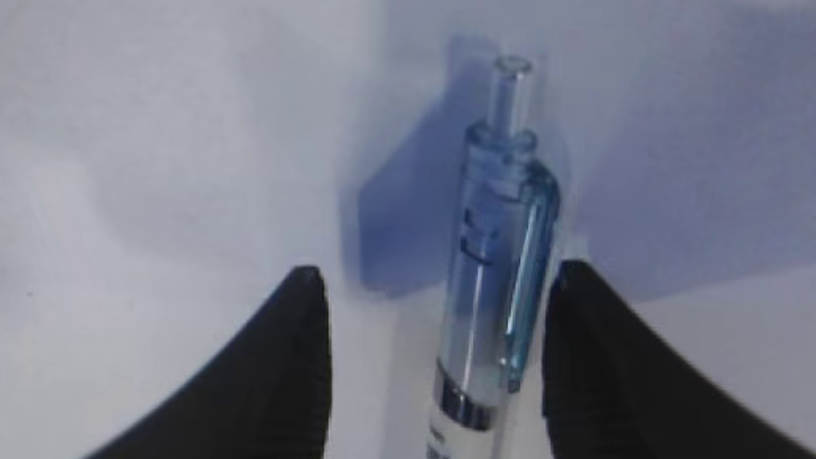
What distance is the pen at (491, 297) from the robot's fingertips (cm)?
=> The pen at (491, 297) is 1.0 centimeters away.
